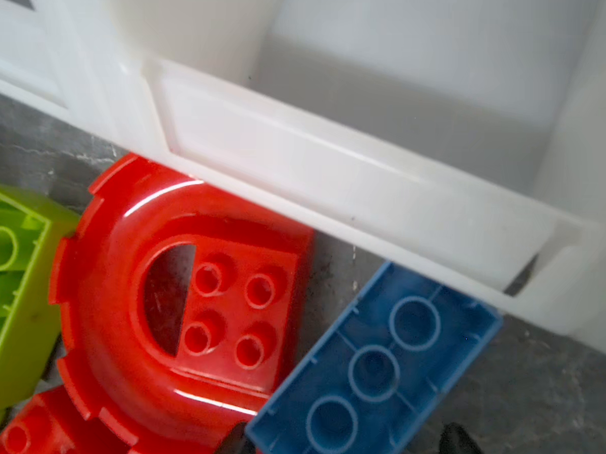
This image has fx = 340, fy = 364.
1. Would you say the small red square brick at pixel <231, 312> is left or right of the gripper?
Left
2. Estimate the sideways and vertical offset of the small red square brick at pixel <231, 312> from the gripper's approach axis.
3.4 cm left, 2.4 cm up
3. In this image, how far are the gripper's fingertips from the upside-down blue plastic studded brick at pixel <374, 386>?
Around 2.1 cm
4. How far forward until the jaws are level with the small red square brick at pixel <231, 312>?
Around 2.1 cm
